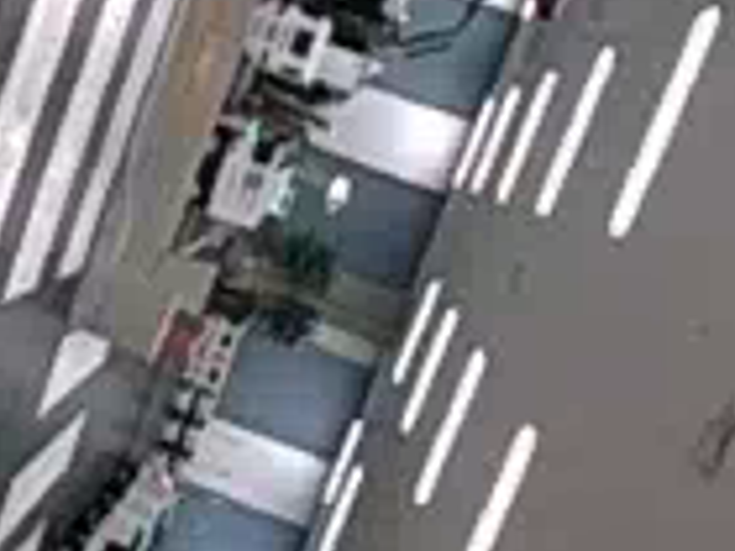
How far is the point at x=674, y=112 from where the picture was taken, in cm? ~629.6 centimetres
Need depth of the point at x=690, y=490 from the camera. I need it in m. ~4.141 metres
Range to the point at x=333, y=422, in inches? ~582.6 inches
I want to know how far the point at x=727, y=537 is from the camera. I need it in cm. ~371.1 centimetres
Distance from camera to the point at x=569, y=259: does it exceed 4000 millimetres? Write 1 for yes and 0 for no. 1
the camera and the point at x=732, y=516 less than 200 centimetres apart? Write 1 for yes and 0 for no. 0
